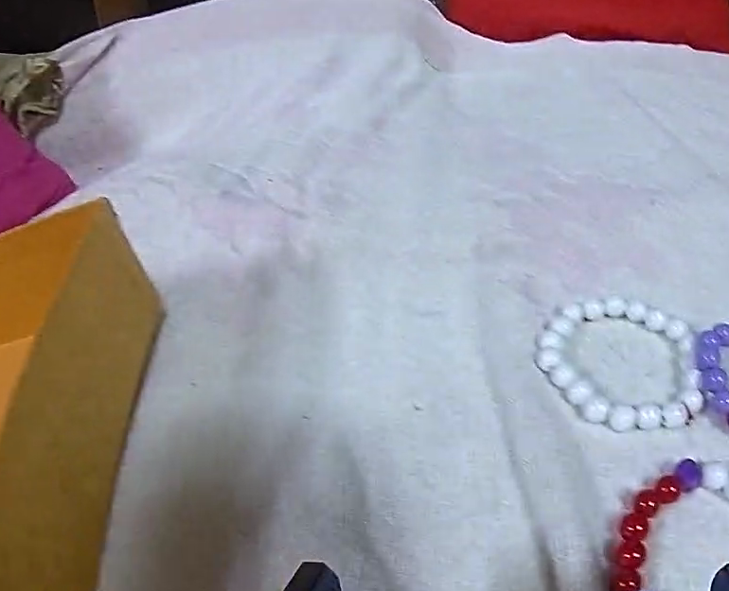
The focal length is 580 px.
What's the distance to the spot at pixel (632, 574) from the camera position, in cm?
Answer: 13.4 cm.
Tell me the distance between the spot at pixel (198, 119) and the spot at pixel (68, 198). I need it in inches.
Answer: 5.5 in.
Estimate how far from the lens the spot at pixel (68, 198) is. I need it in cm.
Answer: 45.8 cm.
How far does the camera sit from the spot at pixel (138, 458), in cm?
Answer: 20.7 cm.
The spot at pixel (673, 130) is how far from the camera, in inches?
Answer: 13.8 in.
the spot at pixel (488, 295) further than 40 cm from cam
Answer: No.
